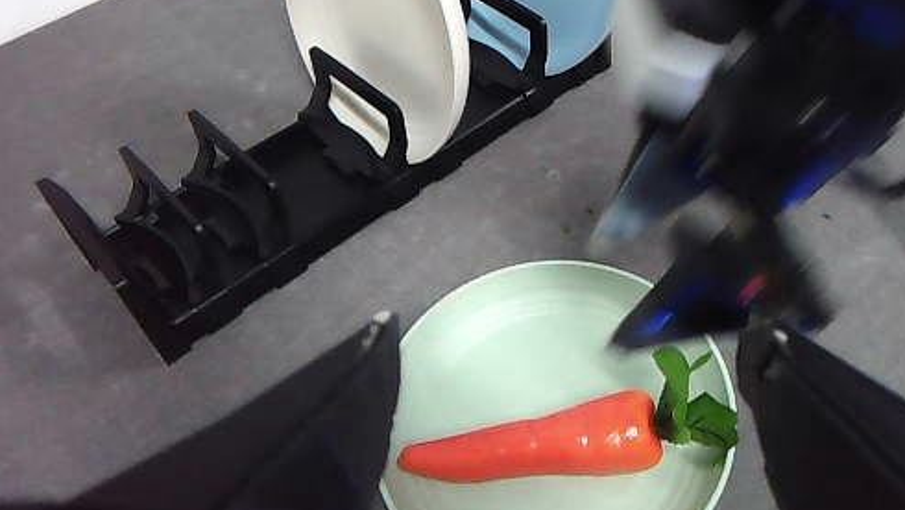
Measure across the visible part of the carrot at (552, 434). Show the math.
Actual size ≈ 16.6 cm
Opposite edges: (409, 471), (706, 395)
Apparent size = √((706 - 409)² + (471 - 395)²) = 307 px
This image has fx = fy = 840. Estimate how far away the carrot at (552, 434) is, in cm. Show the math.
Distance = focal length · actual size / apparent size = 840 · 16.6 / 307 = 45.4 cm
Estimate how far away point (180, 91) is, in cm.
70.7
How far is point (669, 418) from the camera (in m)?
0.454
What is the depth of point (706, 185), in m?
0.348
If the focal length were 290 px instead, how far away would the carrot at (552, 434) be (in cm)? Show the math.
Distance = focal length · actual size / apparent size = 290 · 16.6 / 307 = 15.7 cm
